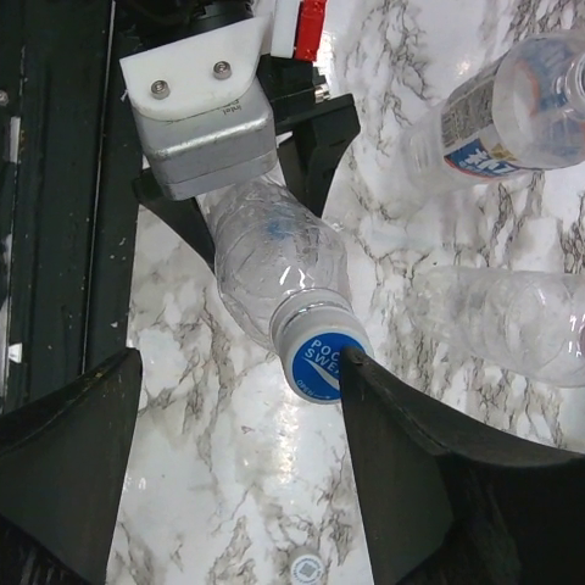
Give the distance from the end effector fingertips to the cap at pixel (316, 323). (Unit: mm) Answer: 27 millimetres
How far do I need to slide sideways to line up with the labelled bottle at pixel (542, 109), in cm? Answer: 14.8 centimetres to the right
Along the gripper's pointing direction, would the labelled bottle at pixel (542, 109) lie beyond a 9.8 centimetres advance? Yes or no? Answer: yes
